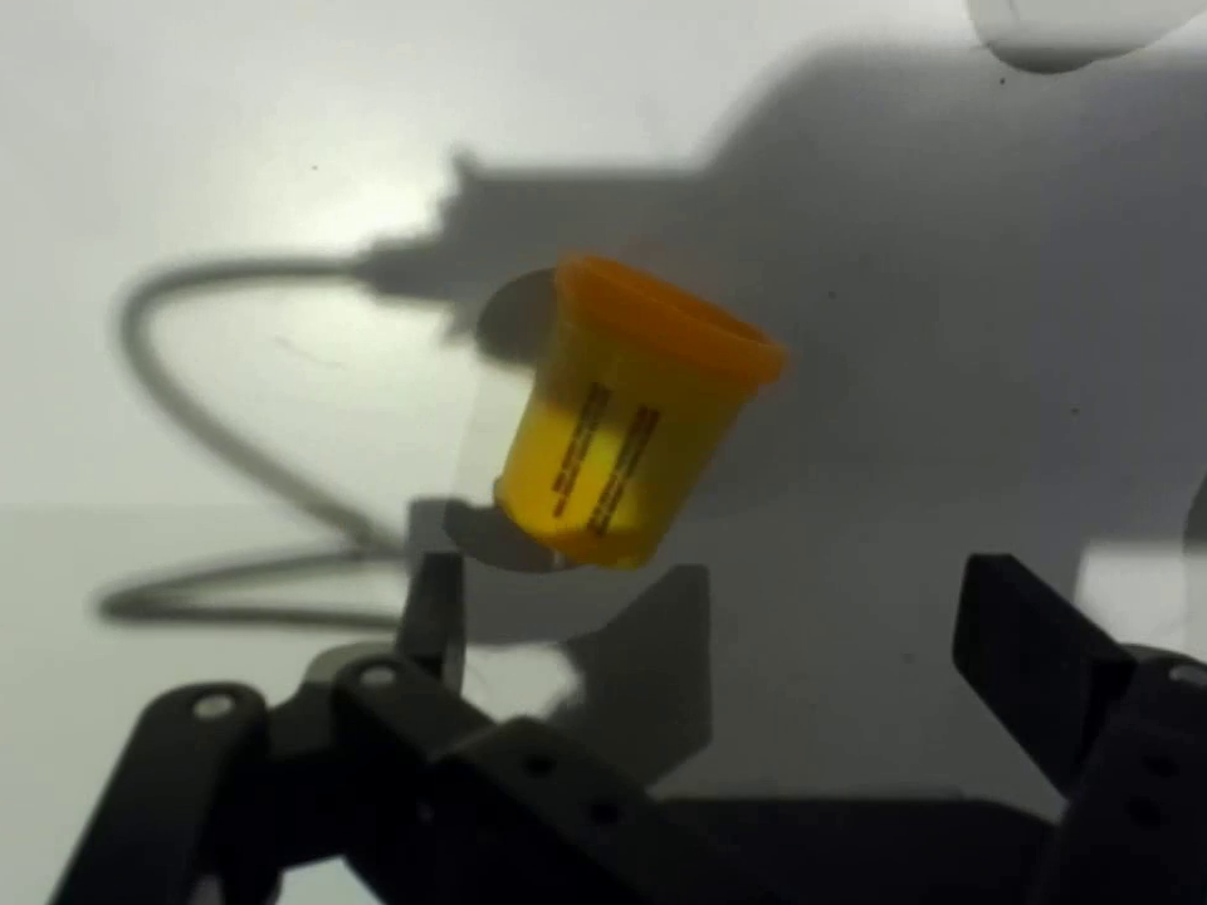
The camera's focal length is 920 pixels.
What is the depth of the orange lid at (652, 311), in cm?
18.5
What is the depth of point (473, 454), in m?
0.223
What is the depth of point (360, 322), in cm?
21.7
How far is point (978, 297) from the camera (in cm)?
21.9
